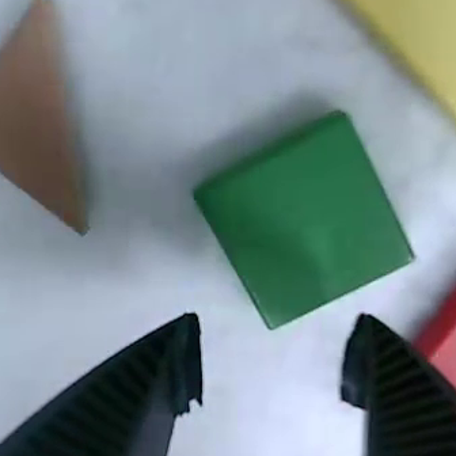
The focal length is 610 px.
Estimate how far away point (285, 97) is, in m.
0.13
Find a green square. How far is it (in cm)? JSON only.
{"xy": [304, 220], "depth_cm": 12.8}
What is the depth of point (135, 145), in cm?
12.9
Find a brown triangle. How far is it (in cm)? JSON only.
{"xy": [27, 113], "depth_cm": 11.9}
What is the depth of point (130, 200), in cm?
13.2
